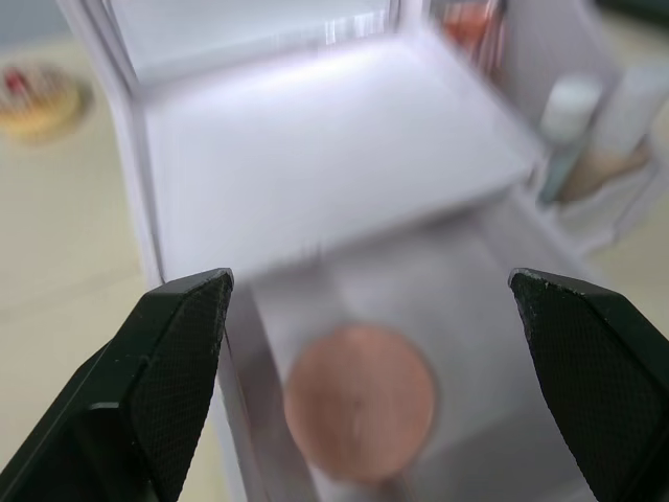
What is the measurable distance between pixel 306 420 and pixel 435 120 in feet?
0.504

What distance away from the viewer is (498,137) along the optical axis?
19.8 centimetres

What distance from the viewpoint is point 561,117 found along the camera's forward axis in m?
0.218

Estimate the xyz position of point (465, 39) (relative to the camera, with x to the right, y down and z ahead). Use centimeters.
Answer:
(9.7, -15.5, 30.6)

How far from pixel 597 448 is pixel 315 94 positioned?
0.209 metres

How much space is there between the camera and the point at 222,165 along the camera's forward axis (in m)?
0.202

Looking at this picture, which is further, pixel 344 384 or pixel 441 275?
pixel 441 275

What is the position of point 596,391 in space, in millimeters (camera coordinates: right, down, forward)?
(44, 25, 69)

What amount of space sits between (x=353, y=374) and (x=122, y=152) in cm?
15.8

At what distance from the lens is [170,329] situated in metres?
0.067

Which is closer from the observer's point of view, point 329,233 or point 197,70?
point 329,233

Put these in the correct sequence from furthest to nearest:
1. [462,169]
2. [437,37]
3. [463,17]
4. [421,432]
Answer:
[463,17]
[437,37]
[462,169]
[421,432]

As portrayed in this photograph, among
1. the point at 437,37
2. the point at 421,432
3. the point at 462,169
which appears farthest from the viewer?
the point at 437,37

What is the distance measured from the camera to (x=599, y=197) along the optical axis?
0.815 feet

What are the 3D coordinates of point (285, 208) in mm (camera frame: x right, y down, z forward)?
(-21, -17, 181)

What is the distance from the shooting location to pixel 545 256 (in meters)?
0.183

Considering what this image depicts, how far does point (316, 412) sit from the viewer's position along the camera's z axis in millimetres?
158

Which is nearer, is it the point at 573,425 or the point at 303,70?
the point at 573,425

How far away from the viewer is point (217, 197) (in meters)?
0.189

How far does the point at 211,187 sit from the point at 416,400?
0.423 ft

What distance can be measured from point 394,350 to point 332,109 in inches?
5.14

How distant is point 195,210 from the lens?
7.26 inches

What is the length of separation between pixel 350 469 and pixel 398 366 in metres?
0.042
